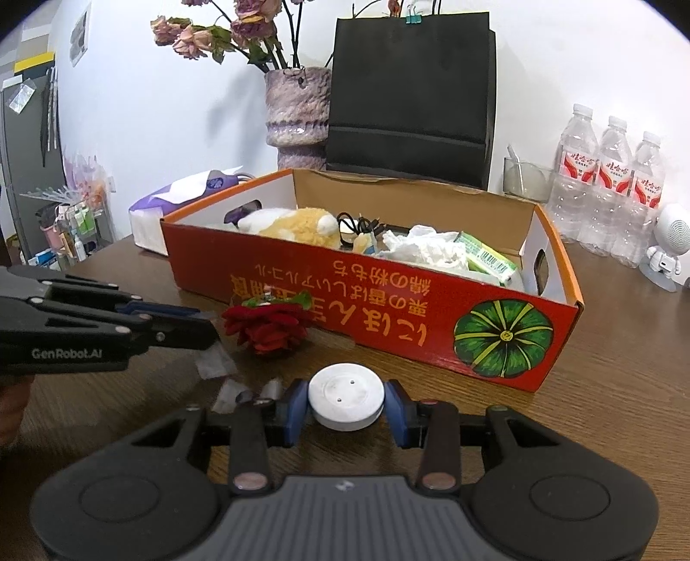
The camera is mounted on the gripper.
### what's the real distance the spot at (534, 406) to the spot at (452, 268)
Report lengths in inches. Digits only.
4.9

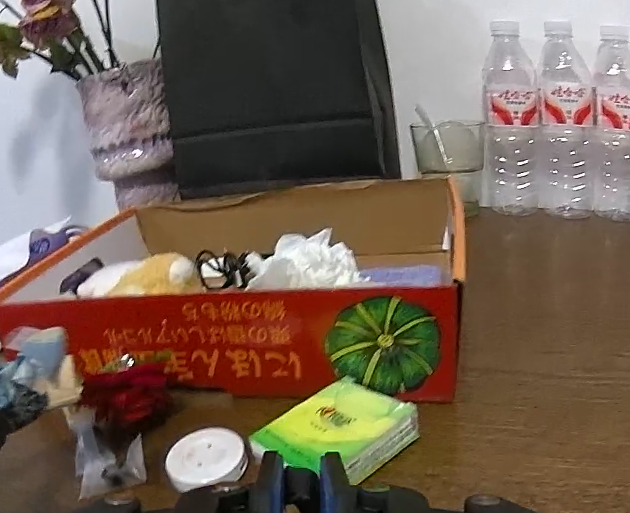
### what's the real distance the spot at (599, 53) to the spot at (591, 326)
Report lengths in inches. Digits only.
14.0

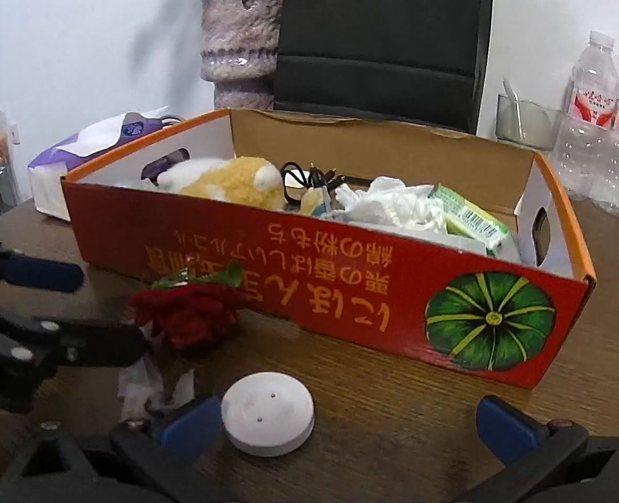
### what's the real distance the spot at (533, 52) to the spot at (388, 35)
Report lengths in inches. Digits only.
7.8

